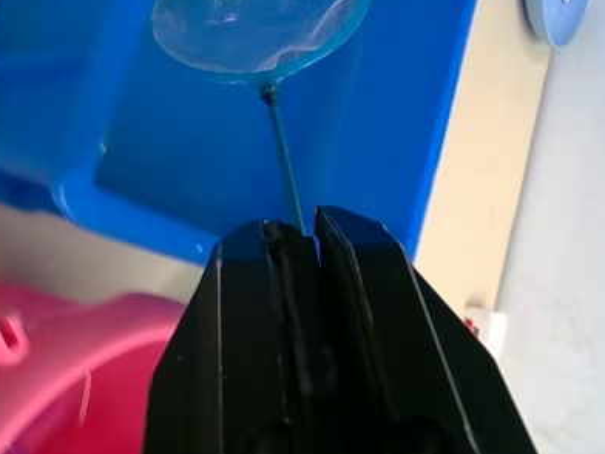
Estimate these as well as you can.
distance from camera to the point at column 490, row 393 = 6.2 cm
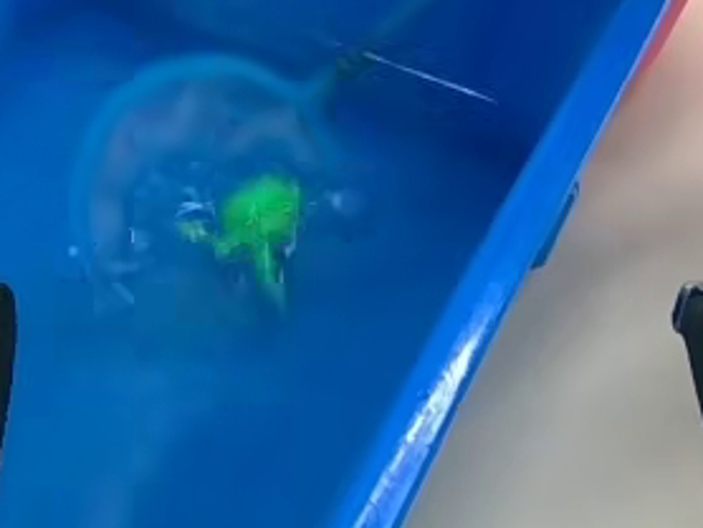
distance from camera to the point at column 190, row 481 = 21.2 cm
